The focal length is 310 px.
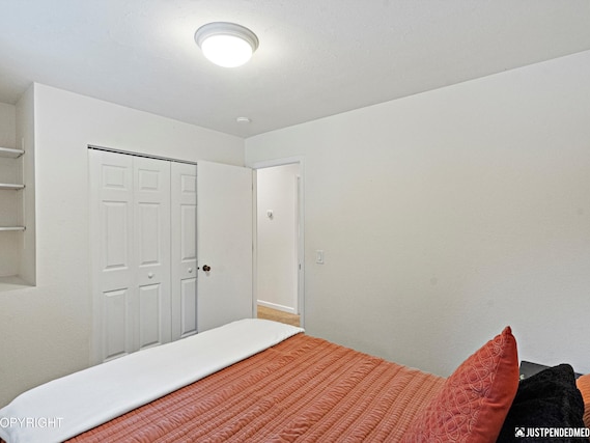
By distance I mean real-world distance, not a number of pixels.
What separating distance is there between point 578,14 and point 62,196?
333 centimetres

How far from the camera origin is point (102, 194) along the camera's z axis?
2.54m

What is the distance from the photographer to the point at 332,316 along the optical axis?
2977mm

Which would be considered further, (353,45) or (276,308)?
(276,308)

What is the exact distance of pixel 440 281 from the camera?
2391 mm

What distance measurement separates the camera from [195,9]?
1.43 metres

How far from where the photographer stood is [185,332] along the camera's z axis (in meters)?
3.16

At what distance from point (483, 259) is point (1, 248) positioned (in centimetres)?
375

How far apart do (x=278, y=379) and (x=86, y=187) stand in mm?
2115

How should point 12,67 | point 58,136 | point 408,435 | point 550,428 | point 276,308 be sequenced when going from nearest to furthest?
point 550,428
point 408,435
point 12,67
point 58,136
point 276,308

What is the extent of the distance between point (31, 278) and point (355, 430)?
2.45 metres

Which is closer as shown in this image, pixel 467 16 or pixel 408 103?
pixel 467 16

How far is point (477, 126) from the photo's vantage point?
2.25m

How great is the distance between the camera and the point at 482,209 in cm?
222

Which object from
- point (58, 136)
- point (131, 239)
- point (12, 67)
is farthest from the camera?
point (131, 239)

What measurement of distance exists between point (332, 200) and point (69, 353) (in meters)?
2.51

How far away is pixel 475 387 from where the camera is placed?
35.0 inches

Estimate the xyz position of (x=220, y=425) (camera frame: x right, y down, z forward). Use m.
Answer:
(-0.28, 0.77, 1.16)

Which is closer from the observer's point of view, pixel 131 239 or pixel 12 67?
pixel 12 67

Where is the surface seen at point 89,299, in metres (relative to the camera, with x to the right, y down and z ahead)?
(-1.66, 0.63, 2.43)

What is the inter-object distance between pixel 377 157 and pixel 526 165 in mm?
1026

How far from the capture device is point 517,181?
2103 millimetres

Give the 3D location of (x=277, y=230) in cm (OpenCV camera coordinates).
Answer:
(-28, 14, 482)
